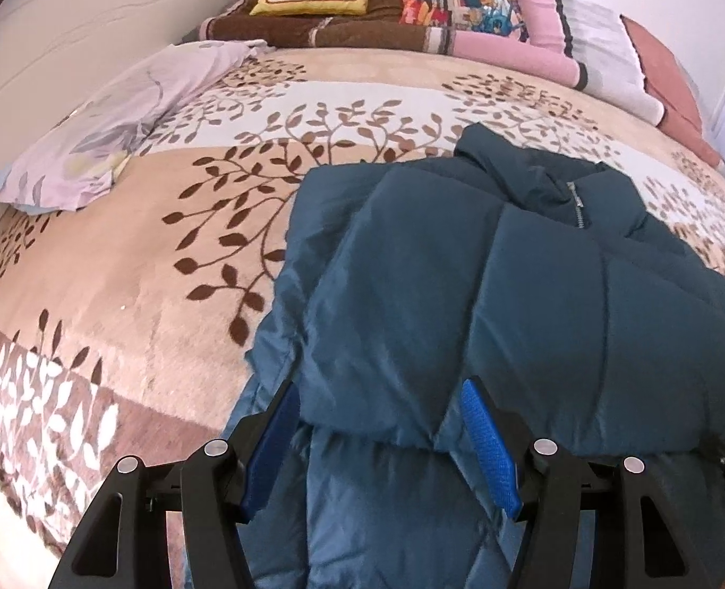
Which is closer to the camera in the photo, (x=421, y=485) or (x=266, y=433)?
(x=266, y=433)

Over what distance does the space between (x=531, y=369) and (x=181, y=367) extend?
22.9 centimetres

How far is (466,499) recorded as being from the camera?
13.4cm

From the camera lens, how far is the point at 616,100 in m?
0.601

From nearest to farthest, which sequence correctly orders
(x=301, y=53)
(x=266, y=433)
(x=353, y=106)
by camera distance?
1. (x=266, y=433)
2. (x=353, y=106)
3. (x=301, y=53)

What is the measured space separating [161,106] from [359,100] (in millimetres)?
368

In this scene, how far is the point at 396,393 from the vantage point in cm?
15.2

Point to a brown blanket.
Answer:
(332, 27)

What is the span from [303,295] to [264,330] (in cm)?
3.0

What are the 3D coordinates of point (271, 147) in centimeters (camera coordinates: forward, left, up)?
(35.9, 11.4, 18.0)

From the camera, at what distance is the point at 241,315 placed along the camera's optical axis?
230 millimetres

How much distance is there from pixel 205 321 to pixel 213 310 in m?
0.011

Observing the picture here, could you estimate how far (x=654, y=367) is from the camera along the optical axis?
0.150m

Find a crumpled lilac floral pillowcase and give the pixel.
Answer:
(115, 125)

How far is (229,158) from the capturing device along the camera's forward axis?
0.353 metres

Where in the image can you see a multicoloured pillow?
(454, 1)

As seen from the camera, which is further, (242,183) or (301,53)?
(301,53)

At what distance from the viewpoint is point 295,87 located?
487mm

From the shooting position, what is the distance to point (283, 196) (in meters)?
0.304

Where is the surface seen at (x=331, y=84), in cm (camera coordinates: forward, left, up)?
(49.0, 6.0, 37.4)

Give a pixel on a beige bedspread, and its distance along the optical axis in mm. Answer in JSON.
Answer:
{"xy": [119, 284], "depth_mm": 247}
